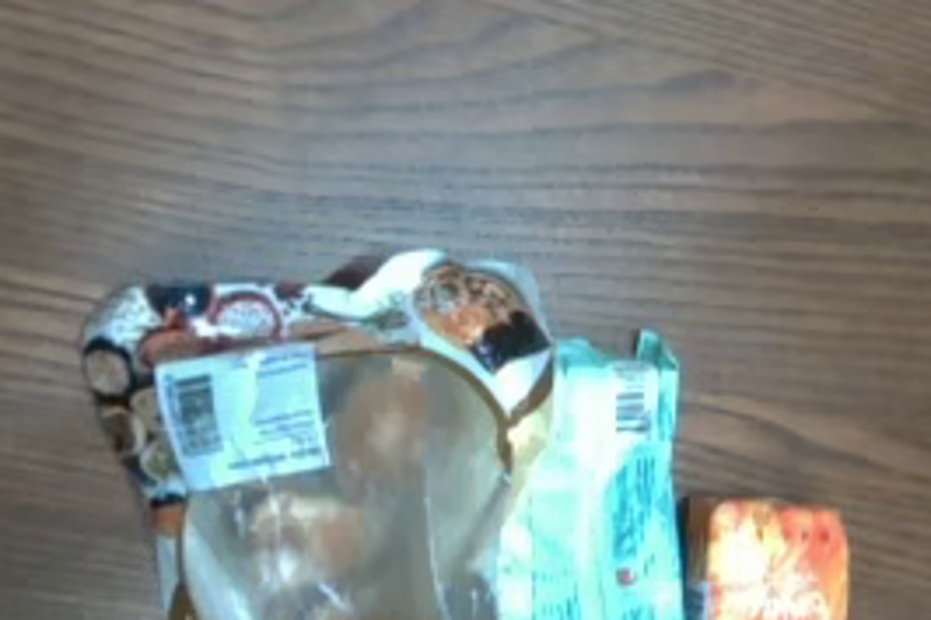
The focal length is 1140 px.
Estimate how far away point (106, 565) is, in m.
0.36
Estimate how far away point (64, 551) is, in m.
0.35
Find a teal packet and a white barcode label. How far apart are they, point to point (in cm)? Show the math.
Teal packet: pixel (586, 555), depth: about 37.4 cm
White barcode label: pixel (236, 401), depth: about 34.1 cm
Difference in the image plane: about 12.2 cm
Depth difference = 37.4 - 34.1 = 3.3 cm
Straight-line distance = sqrt(difference in the image plane^2 + depth difference^2) = sqrt(12.2^2 + 3.3^2) = 12.6 cm
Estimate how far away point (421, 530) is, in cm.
38.3
